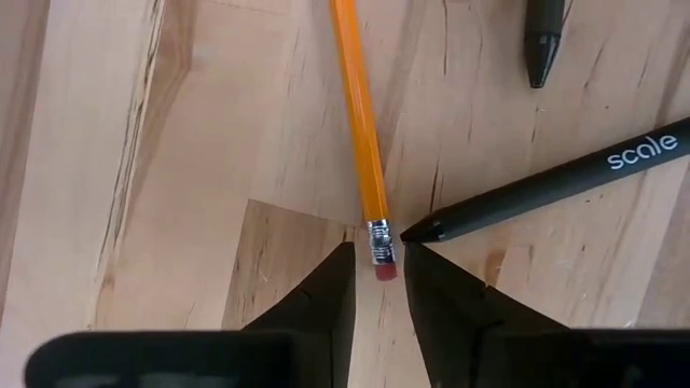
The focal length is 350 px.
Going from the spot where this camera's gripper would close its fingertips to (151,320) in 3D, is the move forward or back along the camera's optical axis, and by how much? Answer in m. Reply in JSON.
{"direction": "forward", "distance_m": 0.018}

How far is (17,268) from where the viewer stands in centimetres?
13.2

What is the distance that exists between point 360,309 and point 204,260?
57mm

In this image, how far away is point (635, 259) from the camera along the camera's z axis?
107 mm

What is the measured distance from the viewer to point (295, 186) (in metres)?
0.12

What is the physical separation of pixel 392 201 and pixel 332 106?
0.04 meters

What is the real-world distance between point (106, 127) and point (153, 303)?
65mm

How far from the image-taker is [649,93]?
0.10m

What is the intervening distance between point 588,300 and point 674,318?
0.083 ft

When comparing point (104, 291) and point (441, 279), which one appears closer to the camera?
point (441, 279)

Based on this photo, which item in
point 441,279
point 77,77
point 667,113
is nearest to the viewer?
point 441,279

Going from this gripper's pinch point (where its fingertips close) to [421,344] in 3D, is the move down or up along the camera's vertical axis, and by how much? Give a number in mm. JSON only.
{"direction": "down", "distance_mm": 20}

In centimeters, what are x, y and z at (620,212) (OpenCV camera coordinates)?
(8.2, 0.5, 10.6)

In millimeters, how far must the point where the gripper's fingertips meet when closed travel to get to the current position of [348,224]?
16

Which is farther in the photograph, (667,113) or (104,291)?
(104,291)

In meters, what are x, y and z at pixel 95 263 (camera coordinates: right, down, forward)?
(-0.095, 0.025, 0.128)

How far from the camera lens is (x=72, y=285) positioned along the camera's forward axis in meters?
0.13

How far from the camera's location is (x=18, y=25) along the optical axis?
0.410 feet

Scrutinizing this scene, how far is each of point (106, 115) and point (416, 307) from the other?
0.405ft

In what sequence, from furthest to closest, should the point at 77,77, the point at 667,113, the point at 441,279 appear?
the point at 77,77
the point at 667,113
the point at 441,279

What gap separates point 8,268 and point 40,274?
1.4 cm

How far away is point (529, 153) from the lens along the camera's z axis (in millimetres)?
108

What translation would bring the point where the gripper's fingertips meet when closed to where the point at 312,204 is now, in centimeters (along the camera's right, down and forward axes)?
(-2.4, -1.6, 0.8)

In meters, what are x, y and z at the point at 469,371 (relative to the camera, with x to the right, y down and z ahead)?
(0.021, 0.031, 0.062)

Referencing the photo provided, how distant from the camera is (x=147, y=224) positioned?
12.5 cm

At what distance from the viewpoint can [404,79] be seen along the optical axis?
0.11 metres
